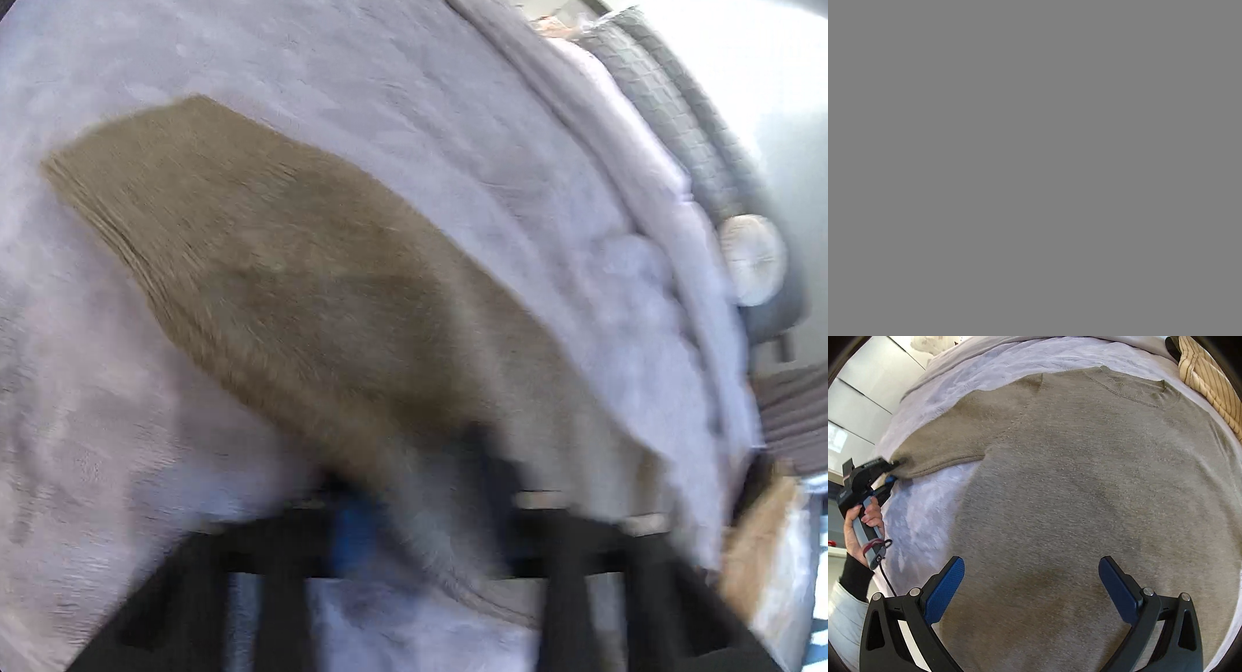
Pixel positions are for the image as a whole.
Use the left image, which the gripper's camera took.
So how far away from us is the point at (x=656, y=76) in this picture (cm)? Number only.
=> 73.0
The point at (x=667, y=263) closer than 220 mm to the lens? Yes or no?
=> No
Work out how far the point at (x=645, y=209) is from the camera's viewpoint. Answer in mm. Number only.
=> 398
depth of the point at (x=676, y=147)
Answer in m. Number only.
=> 0.810
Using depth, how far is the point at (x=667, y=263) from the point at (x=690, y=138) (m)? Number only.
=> 0.860
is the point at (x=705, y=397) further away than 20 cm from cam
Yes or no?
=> Yes
